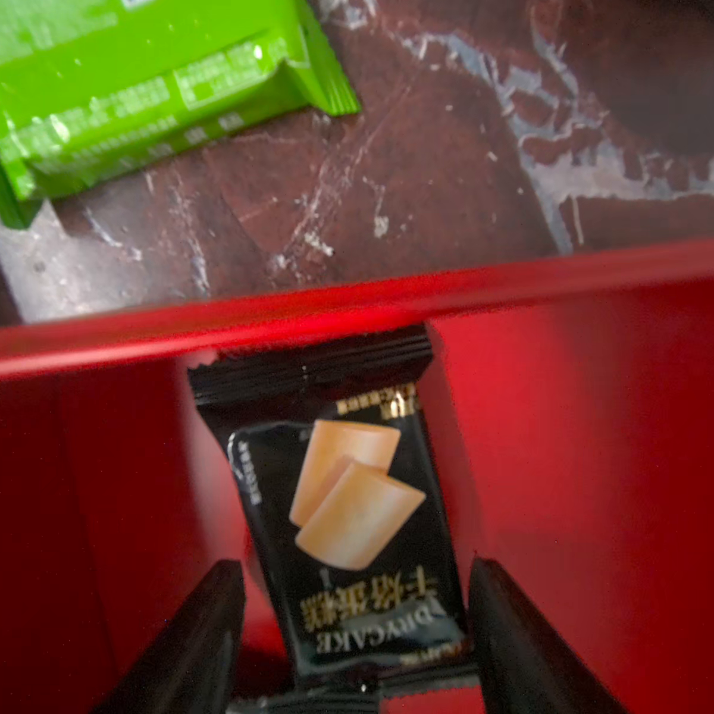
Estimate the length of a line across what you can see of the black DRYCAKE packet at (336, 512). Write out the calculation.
Physical size ≈ 4.3 cm
Edges: (249, 527), (441, 495)
Size in pixels = √((441 − 249)² + (527 − 495)²) = 195 px
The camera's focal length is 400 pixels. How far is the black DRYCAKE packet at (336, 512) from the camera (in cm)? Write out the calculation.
Distance from the camera = focal length × physical size / size in pixels = 400 × 4.3 / 195 = 8.8 cm
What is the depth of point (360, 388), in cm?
8.7
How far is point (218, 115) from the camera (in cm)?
8.2
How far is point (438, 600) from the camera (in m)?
0.093
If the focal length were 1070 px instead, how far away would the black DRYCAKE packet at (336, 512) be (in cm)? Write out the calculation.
Distance from the camera = focal length × physical size / size in pixels = 1070 × 4.3 / 195 = 23.6 cm
